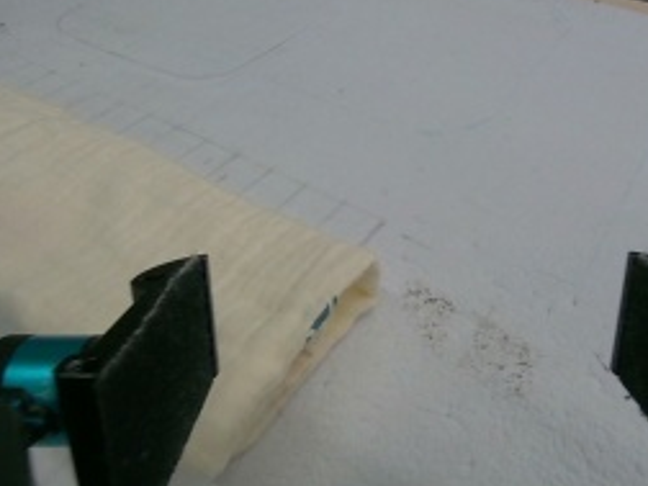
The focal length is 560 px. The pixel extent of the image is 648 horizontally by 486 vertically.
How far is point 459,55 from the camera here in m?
0.316

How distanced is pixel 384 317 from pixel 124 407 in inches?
4.94

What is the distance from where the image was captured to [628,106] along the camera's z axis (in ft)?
0.900

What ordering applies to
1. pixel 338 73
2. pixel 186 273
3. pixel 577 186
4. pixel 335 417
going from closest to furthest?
pixel 186 273, pixel 335 417, pixel 577 186, pixel 338 73

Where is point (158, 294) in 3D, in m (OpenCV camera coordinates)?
(-0.025, 0.008, 0.085)

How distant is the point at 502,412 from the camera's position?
0.160m

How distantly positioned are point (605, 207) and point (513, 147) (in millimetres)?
51

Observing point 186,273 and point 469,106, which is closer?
point 186,273

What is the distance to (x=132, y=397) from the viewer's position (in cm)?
7.2

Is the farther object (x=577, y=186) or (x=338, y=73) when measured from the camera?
(x=338, y=73)

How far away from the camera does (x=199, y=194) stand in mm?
202

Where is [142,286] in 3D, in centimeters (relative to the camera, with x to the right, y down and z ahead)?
(-2.9, 0.7, 9.0)

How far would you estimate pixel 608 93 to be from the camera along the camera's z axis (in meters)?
0.283

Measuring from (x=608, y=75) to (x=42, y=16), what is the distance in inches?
13.48

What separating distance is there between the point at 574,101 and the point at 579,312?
13.9 cm

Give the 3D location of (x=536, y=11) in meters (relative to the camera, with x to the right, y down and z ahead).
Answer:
(0.135, -0.147, 0.353)

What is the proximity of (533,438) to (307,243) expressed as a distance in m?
0.089

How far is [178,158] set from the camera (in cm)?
25.6

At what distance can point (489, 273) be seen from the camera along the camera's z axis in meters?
0.199

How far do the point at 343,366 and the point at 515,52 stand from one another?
0.752 feet

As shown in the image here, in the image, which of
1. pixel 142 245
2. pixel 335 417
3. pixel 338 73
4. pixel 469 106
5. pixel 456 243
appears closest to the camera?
pixel 335 417

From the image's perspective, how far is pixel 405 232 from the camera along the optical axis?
216 mm
